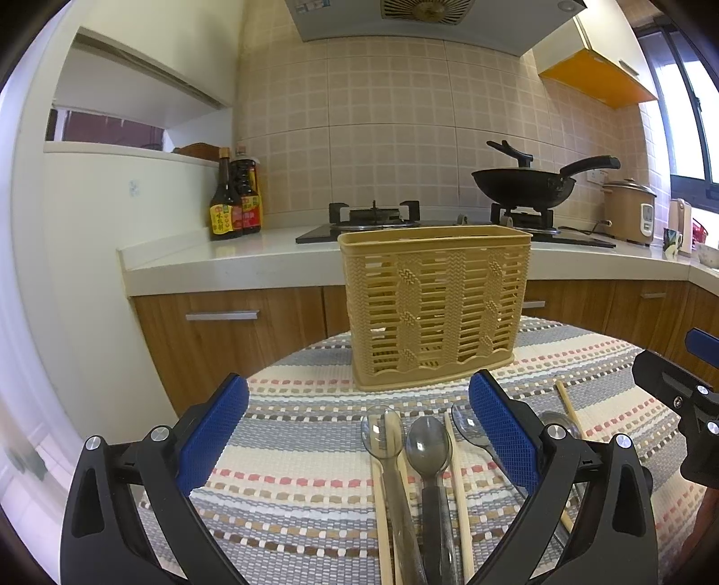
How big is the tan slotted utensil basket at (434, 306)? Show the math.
Real span: about 16.4 cm
Edges: (432, 226), (450, 380)
Span in pixels = sqrt((450 - 432)^2 + (380 - 226)^2) = 155 px
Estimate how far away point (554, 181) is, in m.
0.493
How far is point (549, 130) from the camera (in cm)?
77.5
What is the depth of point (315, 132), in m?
0.827
